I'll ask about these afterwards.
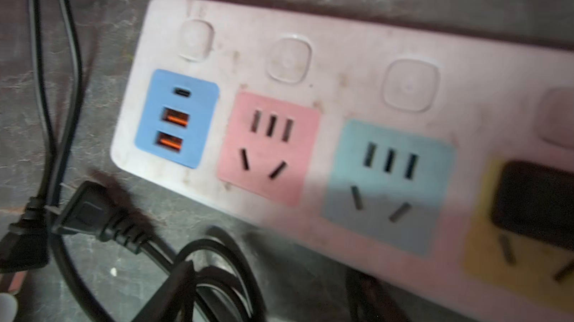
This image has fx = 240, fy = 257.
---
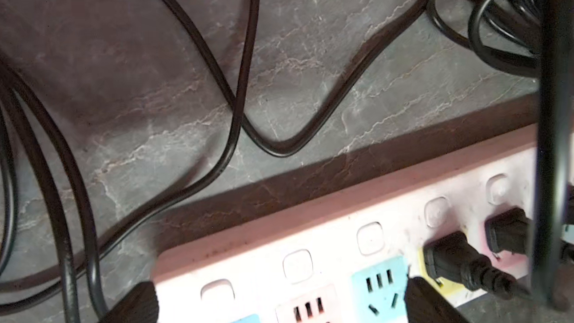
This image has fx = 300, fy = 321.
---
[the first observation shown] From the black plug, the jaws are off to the right as seen in the photo.
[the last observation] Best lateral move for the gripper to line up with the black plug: right.
